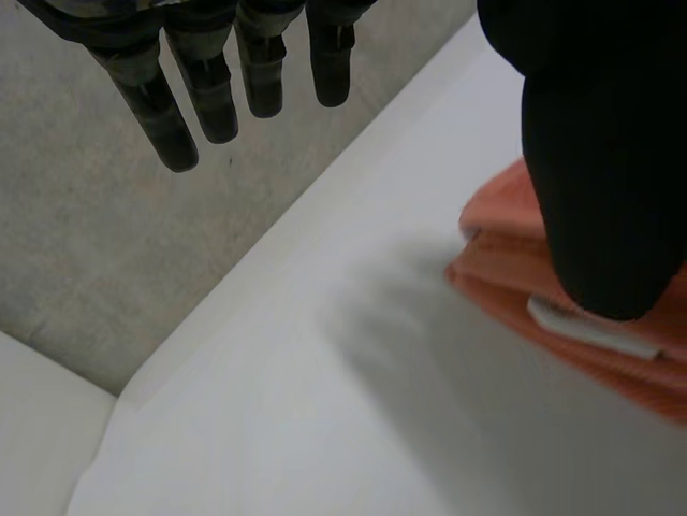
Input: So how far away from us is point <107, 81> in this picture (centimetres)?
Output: Roughly 50.6 centimetres from the viewpoint.
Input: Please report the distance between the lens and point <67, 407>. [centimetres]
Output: 51.6 centimetres from the camera.
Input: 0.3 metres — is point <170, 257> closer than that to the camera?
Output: nope
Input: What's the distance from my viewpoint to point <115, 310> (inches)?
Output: 23.0 inches or so.
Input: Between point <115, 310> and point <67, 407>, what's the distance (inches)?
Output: approx 5.3 inches
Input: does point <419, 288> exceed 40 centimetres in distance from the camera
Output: nope
